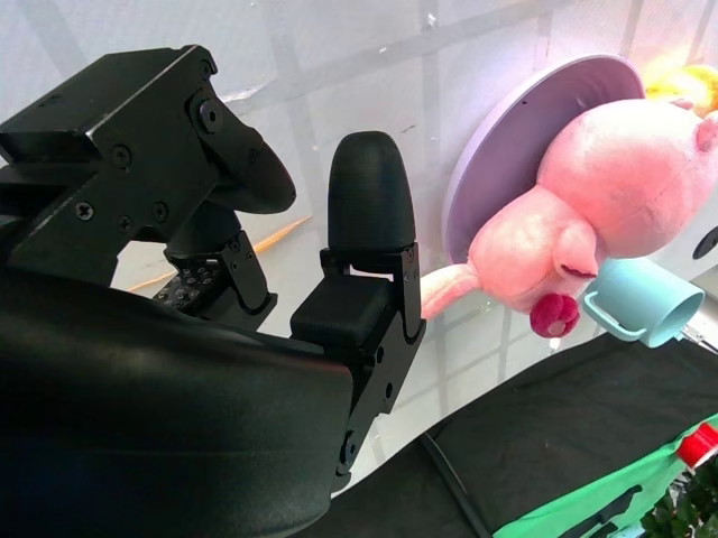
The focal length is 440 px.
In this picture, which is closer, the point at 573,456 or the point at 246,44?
the point at 246,44

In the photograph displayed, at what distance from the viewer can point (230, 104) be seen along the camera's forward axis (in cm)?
22.4

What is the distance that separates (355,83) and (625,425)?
856 mm

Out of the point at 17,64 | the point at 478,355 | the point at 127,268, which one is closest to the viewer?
the point at 17,64

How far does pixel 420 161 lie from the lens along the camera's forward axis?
0.309 m

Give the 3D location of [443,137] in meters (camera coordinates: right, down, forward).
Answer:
(0.057, -0.094, 0.307)

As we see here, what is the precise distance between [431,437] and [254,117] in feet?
2.219

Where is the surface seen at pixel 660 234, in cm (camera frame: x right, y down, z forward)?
(19.1, -2.4, 28.1)

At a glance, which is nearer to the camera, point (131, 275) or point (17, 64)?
point (17, 64)

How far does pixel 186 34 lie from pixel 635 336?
45.9 centimetres

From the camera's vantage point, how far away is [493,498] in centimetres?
71.6

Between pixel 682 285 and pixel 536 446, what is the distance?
0.451 metres

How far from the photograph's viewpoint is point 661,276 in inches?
17.67

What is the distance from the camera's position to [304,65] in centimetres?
23.1

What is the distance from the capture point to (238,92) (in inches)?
8.75

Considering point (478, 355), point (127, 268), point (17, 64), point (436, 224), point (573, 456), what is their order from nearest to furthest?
point (17, 64) → point (127, 268) → point (436, 224) → point (478, 355) → point (573, 456)

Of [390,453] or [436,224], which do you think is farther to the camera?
[390,453]

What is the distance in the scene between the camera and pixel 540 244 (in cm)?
29.2

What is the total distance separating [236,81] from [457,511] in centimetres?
72.2

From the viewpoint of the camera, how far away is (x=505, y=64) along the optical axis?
11.63 inches

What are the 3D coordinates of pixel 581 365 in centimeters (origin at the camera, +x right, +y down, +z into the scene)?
(44.8, 19.2, 89.7)

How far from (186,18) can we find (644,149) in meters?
0.263

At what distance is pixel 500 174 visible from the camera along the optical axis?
34.0cm
